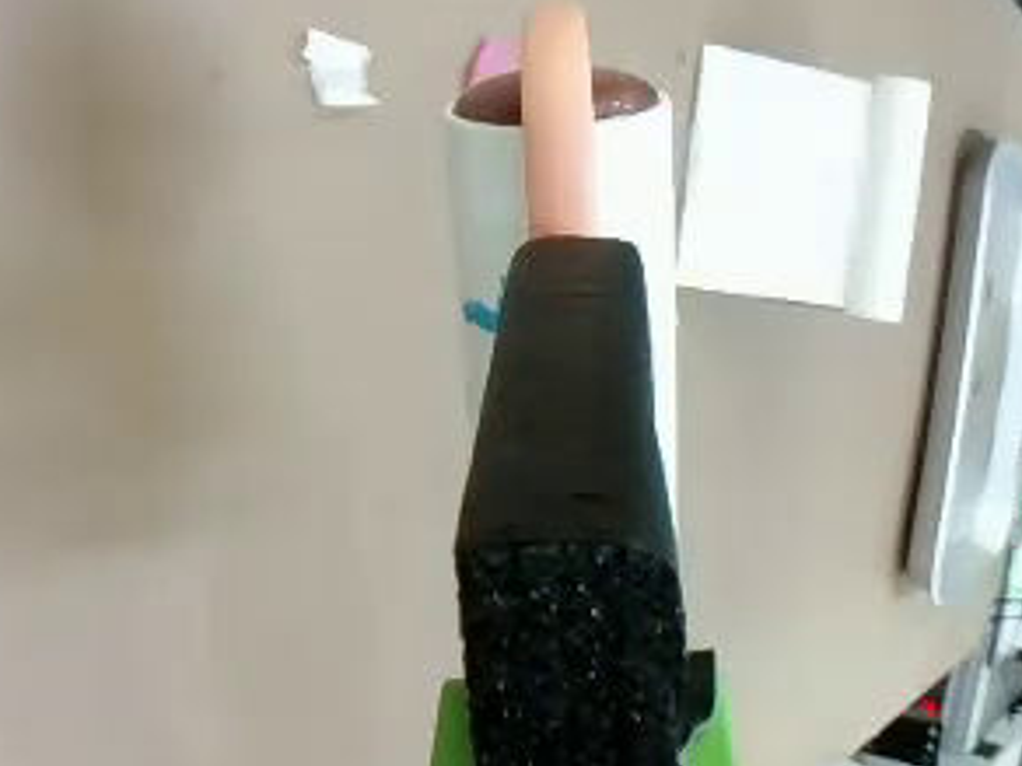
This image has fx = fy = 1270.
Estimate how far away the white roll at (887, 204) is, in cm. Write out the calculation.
Actual size ≈ 10.8 cm
Edge pixels: (874, 320), (903, 77)
Size in the image = √((903 - 874)² + (320 - 77)²) = 245 px
Distance = focal length × actual size / size in the image = 1270 × 10.8 / 245 = 56.0 cm
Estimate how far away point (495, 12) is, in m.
0.401
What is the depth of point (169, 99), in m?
0.301
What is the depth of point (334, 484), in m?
0.373
